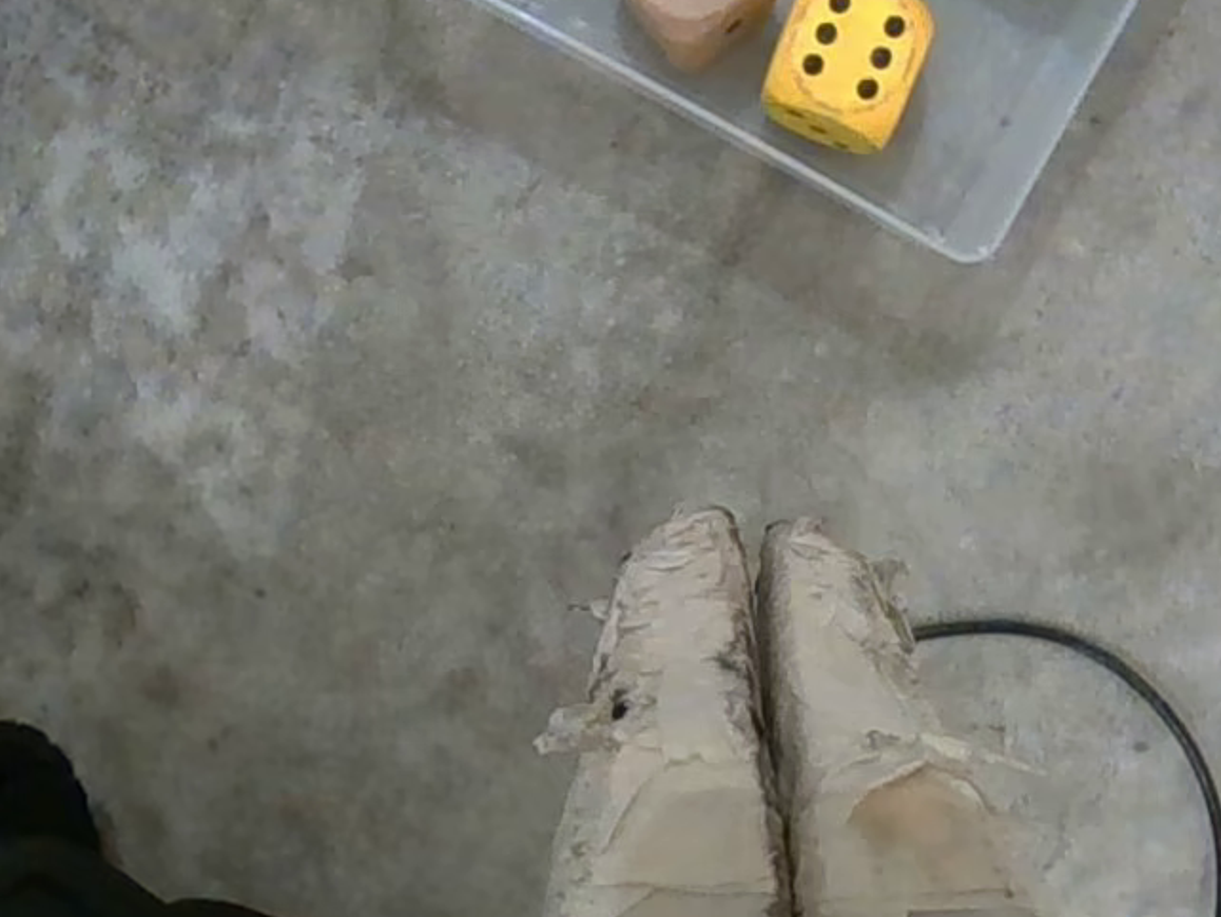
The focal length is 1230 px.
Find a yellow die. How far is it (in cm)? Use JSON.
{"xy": [847, 56], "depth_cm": 43.0}
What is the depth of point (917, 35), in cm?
43.1
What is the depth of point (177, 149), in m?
0.504
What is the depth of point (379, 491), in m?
0.530
